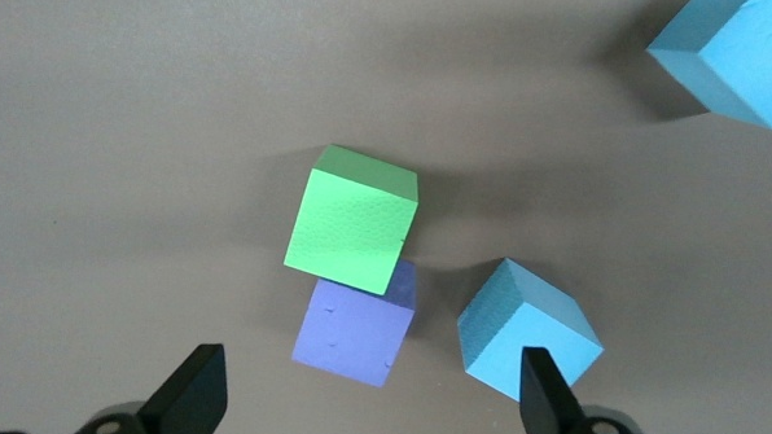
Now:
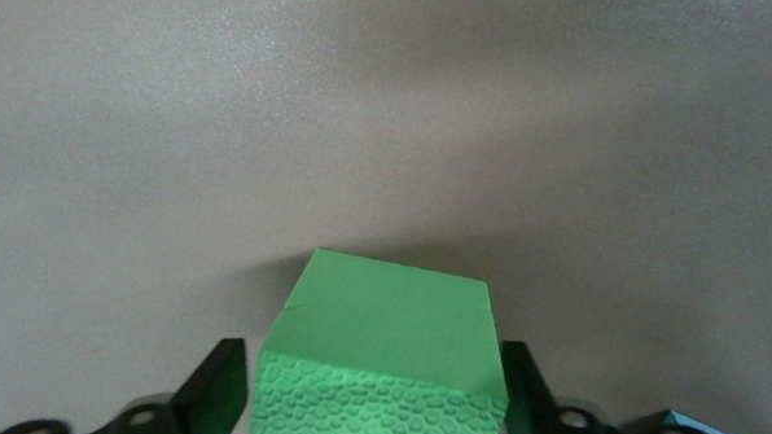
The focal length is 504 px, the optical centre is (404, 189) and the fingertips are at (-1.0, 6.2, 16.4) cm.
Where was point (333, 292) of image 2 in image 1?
[342, 158]
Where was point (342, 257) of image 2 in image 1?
[343, 149]
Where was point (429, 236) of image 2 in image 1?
[390, 146]
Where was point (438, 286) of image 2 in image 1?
[392, 170]
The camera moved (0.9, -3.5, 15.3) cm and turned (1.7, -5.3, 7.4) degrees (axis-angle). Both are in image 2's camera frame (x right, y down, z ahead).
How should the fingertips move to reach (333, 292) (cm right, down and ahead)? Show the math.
Match in image 1: (342, 158)
Lens distortion: small
Corrected for the turn = (342, 158) rotated by (-1.7, 5.3, -7.4) degrees = (386, 178)
Shift in y = 178 - 292 = -114 px
Pixels from centre = 178 - 189 = -11 px
Depth = (focal length * move down - pixels from centre * move ahead) / shift = (504 * (-3.5) - (-11) * 15.3) / (-114) = (-1764 - (-168.3)) / (-114) = -1595.7 / (-114) = 14.0 cm
Right of the camera = (x - centre x) * depth / focal length = (333 - 404) * 14.0 / 504 = -2.0 cm
Down from the camera = (y - centre y) * depth / focal length = (292 - 189) * 14.0 / 504 = 2.9 cm
Offset = (right, down, depth) - fingertips = (-2.0, 2.9, 14.0) - (-1.0, 6.2, 16.4) = (-1.0, -3.3, -2.4) cm
Between the fingers? no
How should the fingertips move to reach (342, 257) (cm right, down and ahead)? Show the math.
Match in image 1: (343, 149)
Lens distortion: small
Corrected for the turn = (343, 149) rotated by (-1.7, 5.3, -7.4) degrees = (386, 169)
Shift in y = 169 - 257 = -88 px
Pixels from centre = 169 - 189 = -20 px
Depth = (focal length * move down - pixels from centre * move ahead) / shift = (504 * (-3.5) - (-20) * 15.3) / (-88) = (-1764 - (-306)) / (-88) = -1458 / (-88) = 16.6 cm
Right of the camera = (x - centre x) * depth / focal length = (342 - 404) * 16.6 / 504 = -2.0 cm
Down from the camera = (y - centre y) * depth / focal length = (257 - 189) * 16.6 / 504 = 2.2 cm
Offset = (right, down, depth) - fingertips = (-2.0, 2.2, 16.6) - (-1.0, 6.2, 16.4) = (-1.0, -4.0, 0.2) cm
Between the fingers? no
